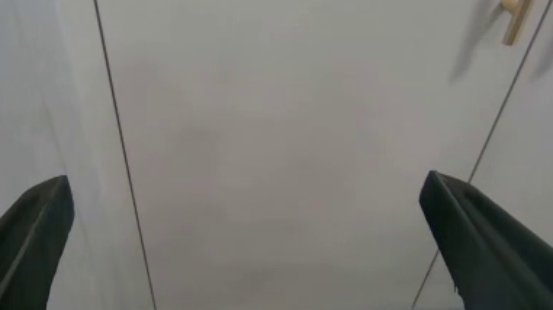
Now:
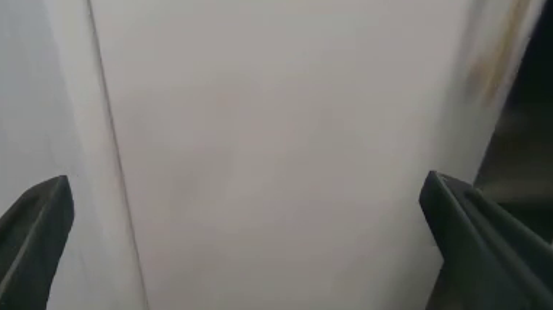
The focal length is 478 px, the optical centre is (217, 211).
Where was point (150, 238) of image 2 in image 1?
[148, 192]
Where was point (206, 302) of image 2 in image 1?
[207, 257]
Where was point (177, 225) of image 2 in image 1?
[177, 178]
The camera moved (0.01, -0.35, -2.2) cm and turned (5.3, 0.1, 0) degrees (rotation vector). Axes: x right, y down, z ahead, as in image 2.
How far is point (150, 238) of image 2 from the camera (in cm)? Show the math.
Match in image 1: (148, 192)
Lens distortion: small
Corrected for the turn = (148, 192) rotated by (-5.3, -0.1, 0) degrees = (147, 236)
Disparity in x = 147 - 150 = -3 px, too small to triangulate
Depth by eye ≈ 58.1 cm
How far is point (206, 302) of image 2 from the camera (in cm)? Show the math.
Match in image 1: (207, 257)
Lens distortion: small
Corrected for the turn = (207, 257) rotated by (-5.3, -0.1, 0) degrees = (206, 302)
Disparity in x = 206 - 206 = 0 px, too small to triangulate
Depth by eye ≈ 67.2 cm
